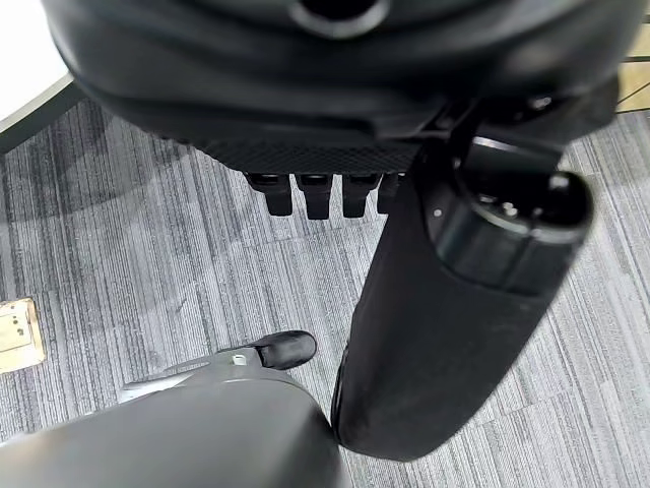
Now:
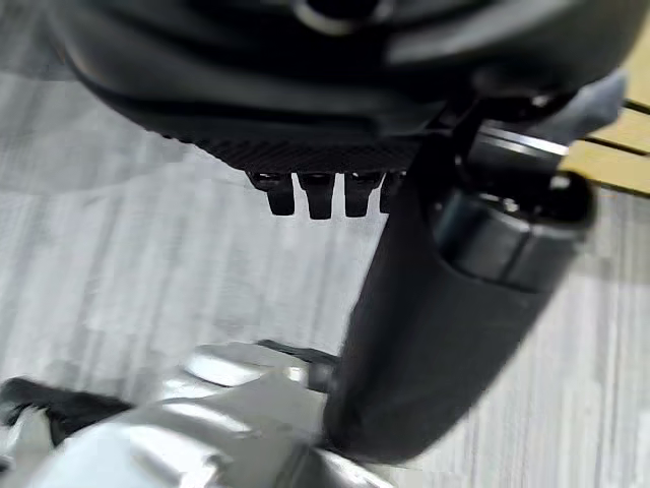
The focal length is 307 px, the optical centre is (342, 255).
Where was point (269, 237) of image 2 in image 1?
[341, 265]
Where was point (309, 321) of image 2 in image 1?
hidden
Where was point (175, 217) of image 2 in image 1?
[256, 283]
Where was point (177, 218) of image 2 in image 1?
[258, 283]
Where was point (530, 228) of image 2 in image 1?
on the gripper
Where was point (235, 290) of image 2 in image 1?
[336, 322]
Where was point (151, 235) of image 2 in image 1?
[244, 308]
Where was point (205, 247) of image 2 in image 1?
[294, 298]
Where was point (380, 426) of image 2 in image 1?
on the gripper
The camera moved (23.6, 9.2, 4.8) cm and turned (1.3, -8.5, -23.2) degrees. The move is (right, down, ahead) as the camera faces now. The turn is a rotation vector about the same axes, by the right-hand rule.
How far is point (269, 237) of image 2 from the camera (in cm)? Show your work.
Match in image 1: (341, 265)
Lens distortion: small
Corrected for the turn = (341, 265) rotated by (-1.3, 8.5, 23.2) degrees = (380, 280)
Parallax in x = 380 - 269 = 111 px
Pixels from centre = 380 - 342 = 38 px
Depth = (focal length * move right - pixels from centre * move ahead) / parallax = (307 * 23.6 - 38 * 4.8) / 111 = (7245.2 - 182.4) / 111 = 7062.8 / 111 = 63.6 cm
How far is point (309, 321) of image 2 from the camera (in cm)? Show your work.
Match in image 1: hidden, so can't triangulate
Estimated depth ~ 62.5 cm
